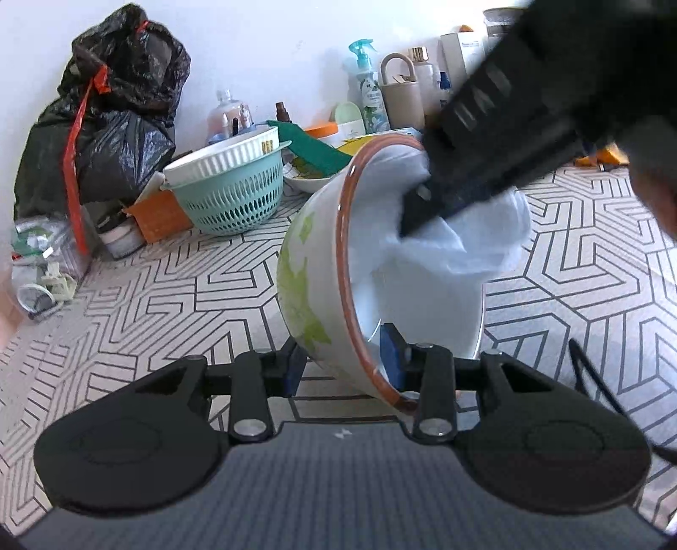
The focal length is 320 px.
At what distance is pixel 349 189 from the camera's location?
3.77 inches

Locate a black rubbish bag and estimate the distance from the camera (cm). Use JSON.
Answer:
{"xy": [110, 123], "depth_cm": 33.0}

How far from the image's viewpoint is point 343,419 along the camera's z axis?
13.9 cm

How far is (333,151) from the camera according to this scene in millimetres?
469

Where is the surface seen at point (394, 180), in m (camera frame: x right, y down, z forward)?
(0.022, -0.034, 0.129)

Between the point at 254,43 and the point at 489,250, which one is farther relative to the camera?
the point at 254,43

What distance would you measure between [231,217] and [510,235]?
265mm

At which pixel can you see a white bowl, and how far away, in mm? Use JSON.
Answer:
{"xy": [322, 271], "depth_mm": 93}

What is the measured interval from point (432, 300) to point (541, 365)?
0.231ft

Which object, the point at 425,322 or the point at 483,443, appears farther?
the point at 425,322

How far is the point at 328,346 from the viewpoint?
0.096 m

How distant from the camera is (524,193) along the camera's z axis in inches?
11.39

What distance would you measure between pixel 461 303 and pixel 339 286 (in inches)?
3.10

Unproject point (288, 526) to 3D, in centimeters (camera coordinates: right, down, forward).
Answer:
(-0.8, 4.1, 3.5)

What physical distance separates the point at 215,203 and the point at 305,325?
23.9cm

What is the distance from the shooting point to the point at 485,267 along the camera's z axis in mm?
138

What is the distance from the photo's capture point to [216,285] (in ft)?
0.878

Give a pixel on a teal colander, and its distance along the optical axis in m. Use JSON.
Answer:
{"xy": [231, 195], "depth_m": 0.294}

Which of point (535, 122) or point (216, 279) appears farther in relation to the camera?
point (216, 279)

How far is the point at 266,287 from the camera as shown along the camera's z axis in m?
0.248

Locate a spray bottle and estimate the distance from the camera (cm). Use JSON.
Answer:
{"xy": [368, 89], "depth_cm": 54.1}

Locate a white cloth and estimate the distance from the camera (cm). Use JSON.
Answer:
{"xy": [461, 237], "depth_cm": 14.0}
